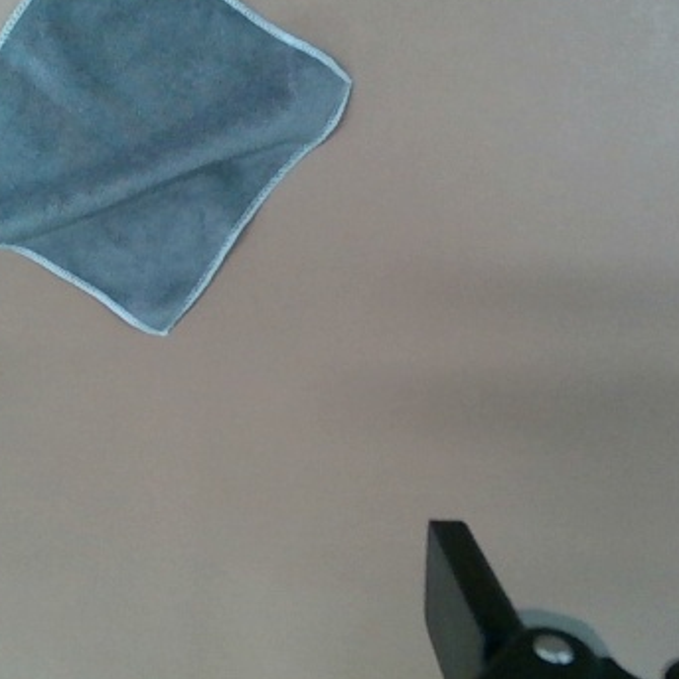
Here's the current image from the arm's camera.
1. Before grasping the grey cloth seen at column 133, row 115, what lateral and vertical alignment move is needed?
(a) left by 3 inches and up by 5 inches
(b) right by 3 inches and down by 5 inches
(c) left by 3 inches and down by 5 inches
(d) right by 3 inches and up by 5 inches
(a)
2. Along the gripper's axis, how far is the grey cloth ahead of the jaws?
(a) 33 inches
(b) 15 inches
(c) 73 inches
(b)
